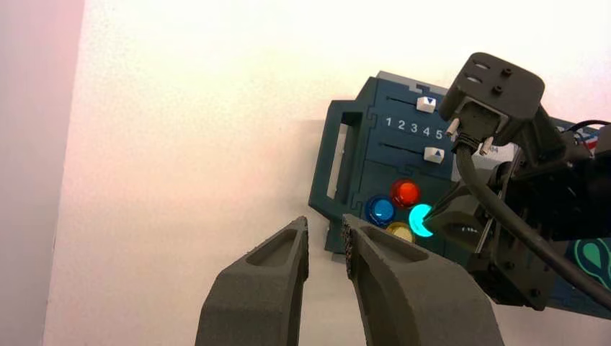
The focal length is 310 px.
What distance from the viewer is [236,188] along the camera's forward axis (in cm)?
39.3

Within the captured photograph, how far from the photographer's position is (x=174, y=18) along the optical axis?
43.0 cm

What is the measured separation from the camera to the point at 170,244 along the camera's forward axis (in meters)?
0.369

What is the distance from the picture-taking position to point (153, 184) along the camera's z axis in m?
0.381

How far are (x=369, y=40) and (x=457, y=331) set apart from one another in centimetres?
46.3

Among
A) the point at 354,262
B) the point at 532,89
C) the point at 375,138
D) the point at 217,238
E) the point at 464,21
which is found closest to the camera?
the point at 354,262

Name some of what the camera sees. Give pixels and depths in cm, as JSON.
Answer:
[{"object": "lit button", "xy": [420, 219], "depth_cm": 32.1}]

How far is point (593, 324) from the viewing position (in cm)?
41.5

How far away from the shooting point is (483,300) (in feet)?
0.230

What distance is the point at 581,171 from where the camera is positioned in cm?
17.9

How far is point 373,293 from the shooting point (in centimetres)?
10.6

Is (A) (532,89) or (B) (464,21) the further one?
(B) (464,21)

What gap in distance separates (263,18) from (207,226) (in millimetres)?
303

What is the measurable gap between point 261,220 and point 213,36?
10.36 inches

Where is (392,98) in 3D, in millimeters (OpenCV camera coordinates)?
(99, -86, 351)

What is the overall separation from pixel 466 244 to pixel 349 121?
0.588 feet

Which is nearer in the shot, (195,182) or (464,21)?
(195,182)

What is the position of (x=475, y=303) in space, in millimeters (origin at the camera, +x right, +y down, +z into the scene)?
(39, 29, 70)
